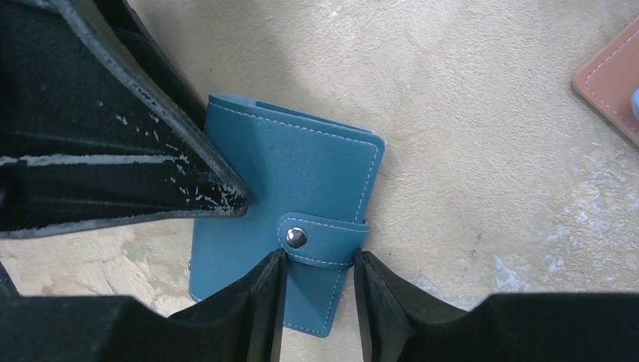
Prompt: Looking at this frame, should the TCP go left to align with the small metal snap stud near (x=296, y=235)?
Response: Yes

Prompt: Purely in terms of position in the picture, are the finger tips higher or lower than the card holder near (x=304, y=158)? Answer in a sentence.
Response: The finger tips are lower in the picture.

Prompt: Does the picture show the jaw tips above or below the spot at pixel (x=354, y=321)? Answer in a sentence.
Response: The jaw tips appear above the spot at pixel (x=354, y=321) in the picture.

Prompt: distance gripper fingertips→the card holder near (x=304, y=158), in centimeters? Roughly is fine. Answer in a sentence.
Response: Measured at the fingertips, my distance to the card holder near (x=304, y=158) is 5 cm.

